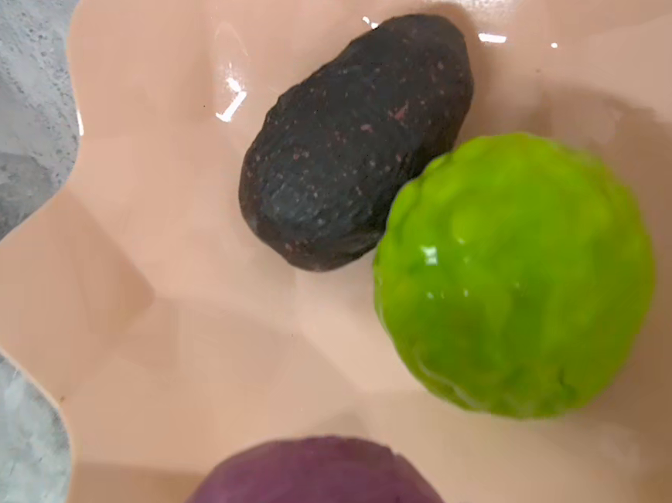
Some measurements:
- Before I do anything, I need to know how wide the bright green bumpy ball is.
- about 64 millimetres
